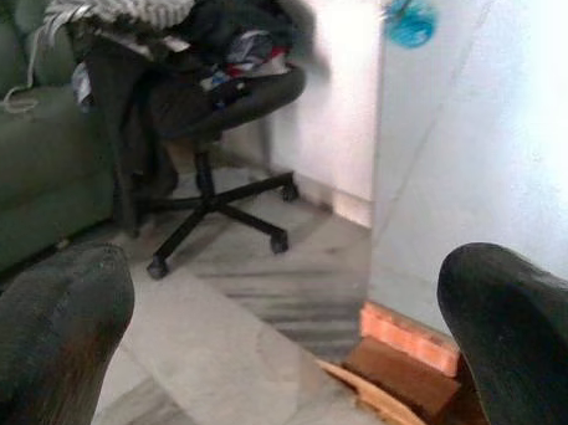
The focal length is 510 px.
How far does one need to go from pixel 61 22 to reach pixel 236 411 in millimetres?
905

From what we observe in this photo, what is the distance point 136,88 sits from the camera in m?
1.050

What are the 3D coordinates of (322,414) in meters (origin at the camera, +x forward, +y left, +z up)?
(0.946, -0.073, -0.385)

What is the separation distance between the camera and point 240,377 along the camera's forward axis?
40.56 inches

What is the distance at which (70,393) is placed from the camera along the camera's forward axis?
0.071m

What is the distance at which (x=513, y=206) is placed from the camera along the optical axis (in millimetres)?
660

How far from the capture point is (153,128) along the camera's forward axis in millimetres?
1071

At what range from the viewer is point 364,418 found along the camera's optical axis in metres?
0.937

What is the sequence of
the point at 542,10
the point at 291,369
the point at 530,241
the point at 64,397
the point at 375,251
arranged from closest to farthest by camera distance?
the point at 64,397, the point at 542,10, the point at 530,241, the point at 375,251, the point at 291,369

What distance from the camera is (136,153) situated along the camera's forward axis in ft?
3.512

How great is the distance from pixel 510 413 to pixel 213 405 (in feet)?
3.211

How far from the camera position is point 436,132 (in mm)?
687

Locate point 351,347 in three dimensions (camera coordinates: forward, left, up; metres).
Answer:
(1.087, -0.144, -0.292)

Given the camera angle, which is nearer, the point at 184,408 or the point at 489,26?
the point at 489,26

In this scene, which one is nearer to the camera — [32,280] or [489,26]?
[32,280]

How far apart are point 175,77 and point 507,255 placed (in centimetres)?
108.3

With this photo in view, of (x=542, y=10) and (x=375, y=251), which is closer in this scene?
(x=542, y=10)

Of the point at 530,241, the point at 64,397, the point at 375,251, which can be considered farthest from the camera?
the point at 375,251

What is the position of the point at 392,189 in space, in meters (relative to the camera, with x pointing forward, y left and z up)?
(0.777, -0.162, 0.033)

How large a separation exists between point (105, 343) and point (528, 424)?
0.226 feet

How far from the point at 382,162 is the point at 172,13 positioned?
69.2 cm

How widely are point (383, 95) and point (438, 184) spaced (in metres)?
0.146

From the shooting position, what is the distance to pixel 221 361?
3.519 feet
